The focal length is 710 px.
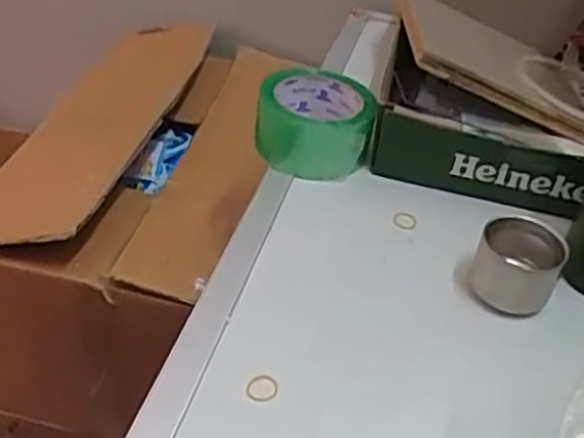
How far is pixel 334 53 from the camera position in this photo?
0.888 meters

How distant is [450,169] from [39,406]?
562 mm

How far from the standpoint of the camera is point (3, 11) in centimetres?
122.1

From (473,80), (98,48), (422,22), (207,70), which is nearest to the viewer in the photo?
(473,80)

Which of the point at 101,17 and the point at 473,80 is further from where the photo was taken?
the point at 101,17

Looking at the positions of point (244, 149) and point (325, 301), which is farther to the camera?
point (244, 149)

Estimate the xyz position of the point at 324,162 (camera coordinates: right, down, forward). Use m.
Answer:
(0.028, -0.048, 0.604)

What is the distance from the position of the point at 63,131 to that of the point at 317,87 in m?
0.725

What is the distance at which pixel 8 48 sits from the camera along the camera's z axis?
4.104ft

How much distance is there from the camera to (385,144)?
0.619 metres

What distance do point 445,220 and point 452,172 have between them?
0.044 m

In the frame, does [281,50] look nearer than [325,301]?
No

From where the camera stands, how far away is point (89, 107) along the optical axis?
1183 mm

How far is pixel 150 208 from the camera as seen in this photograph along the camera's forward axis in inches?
30.77

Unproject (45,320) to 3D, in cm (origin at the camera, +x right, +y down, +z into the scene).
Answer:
(-27.8, 11.5, 80.0)

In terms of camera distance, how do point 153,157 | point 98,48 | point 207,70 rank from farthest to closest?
1. point 98,48
2. point 207,70
3. point 153,157

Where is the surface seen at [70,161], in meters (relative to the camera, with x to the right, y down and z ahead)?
(-0.389, -0.101, 1.243)

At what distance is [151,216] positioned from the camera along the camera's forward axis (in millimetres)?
773

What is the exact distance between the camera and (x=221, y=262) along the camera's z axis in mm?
656

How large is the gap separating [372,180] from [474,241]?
10.7 cm

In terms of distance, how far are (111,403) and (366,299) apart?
1.257 feet

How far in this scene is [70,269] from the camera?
67.8cm

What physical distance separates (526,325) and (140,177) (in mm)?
528
